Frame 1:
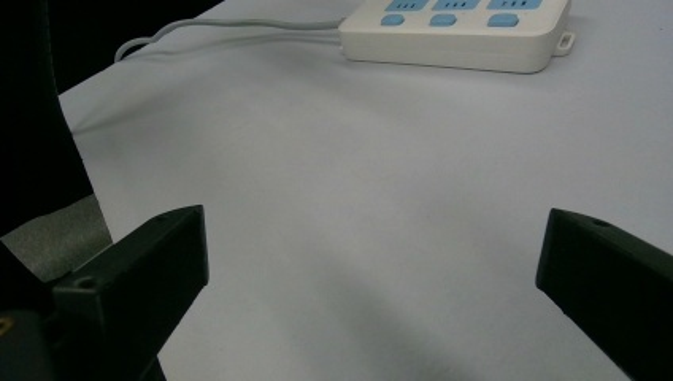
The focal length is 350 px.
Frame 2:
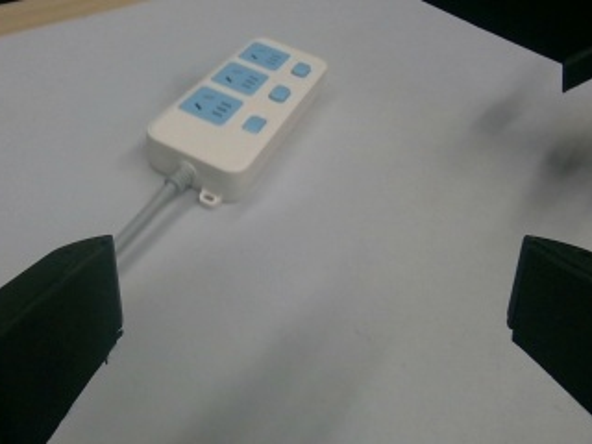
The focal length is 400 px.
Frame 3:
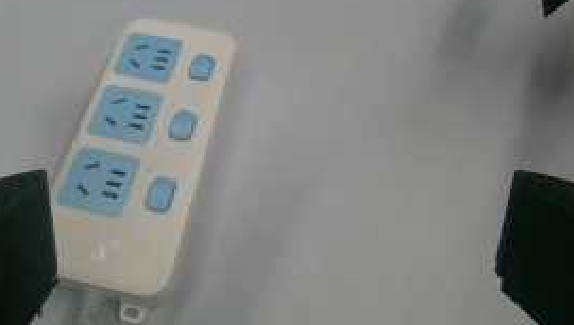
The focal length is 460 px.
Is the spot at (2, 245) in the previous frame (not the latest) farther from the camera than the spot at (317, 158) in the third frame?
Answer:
no
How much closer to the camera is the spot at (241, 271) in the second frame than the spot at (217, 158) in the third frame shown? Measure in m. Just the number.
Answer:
0.046
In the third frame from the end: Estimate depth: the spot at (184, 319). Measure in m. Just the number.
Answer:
0.188
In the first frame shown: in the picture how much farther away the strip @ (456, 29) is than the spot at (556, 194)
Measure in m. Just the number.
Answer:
0.069
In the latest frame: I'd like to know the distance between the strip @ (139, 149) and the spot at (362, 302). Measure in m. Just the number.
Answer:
0.142
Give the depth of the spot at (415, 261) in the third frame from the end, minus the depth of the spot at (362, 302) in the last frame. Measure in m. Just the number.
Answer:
-0.078
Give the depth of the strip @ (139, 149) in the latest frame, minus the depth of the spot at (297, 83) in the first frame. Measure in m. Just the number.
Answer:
-0.077
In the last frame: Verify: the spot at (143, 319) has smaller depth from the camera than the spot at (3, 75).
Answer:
yes
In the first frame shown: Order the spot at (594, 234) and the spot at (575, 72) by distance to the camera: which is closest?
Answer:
spot at (594, 234)
